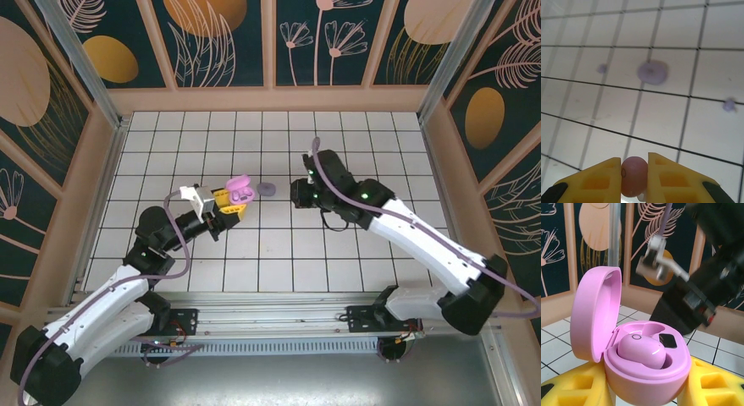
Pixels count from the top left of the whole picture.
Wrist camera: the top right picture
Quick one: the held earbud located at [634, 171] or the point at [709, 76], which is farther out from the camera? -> The point at [709, 76]
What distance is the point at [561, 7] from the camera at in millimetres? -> 517 mm
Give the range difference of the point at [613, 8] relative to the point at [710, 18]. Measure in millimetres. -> 93 mm
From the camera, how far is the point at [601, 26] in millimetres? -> 440 mm
